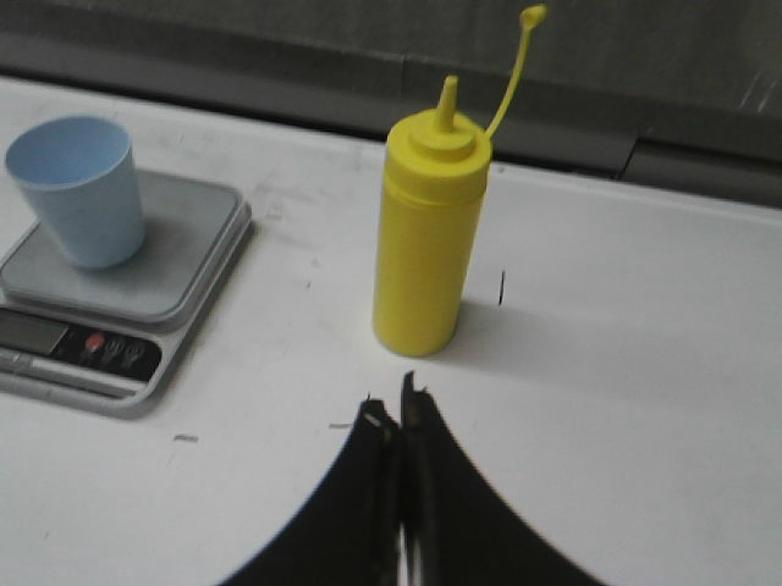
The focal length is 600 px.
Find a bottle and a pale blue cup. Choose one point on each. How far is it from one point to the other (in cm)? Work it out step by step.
Bottle: pixel (438, 151), depth ≈ 32.6 cm
Pale blue cup: pixel (71, 167), depth ≈ 42.3 cm
Offset across the image ≈ 24.8 cm
Depth offset = 42.3 − 32.6 = 9.7 cm
Distance = √(offset across the image² + depth offset²) = √(24.8² + 9.7²) = 26.6 cm
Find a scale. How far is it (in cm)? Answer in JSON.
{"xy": [93, 341], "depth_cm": 41.2}
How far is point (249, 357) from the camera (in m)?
0.436
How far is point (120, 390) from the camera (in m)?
0.390
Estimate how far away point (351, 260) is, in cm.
51.1
